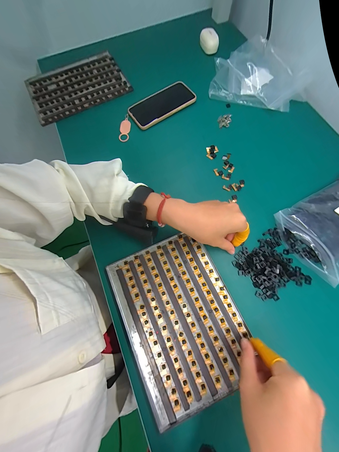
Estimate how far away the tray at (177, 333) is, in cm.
27.7
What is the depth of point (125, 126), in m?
0.389
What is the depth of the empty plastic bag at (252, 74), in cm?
41.2
